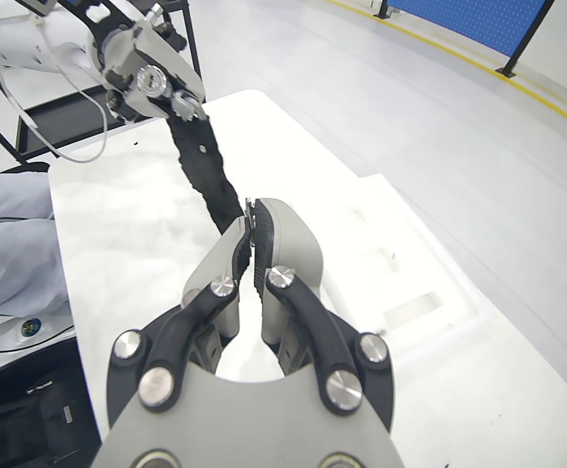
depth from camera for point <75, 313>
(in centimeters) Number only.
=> 36.6
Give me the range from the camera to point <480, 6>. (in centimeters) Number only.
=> 216.3
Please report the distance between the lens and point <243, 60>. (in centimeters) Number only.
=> 206.4
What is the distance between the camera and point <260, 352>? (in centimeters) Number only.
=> 36.8
